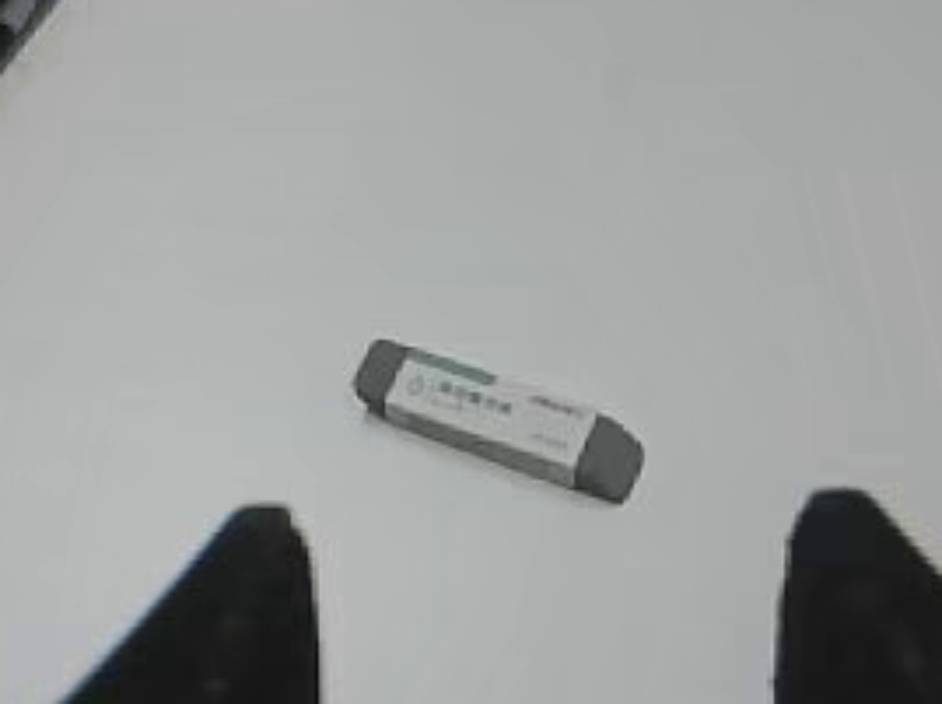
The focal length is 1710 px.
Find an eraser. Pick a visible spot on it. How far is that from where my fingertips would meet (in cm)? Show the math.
Where the fingertips would meet: at (558, 638), depth ≈ 12.1 cm
Eraser: at (502, 415), depth ≈ 35.8 cm
Ahead = object depth - fingertip depth = 35.8 - 12.1 = 23.7 cm
Right of the fingertips ≈ -1.4 cm
Down from the fingertips ≈ 0.3 cm
Distance = √(ahead² + right² + down²) = √(23.7² + (-1.4)² + 0.3²) = 23.7 cm
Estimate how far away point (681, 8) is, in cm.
43.4
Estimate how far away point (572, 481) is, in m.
0.356
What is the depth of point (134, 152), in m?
0.403
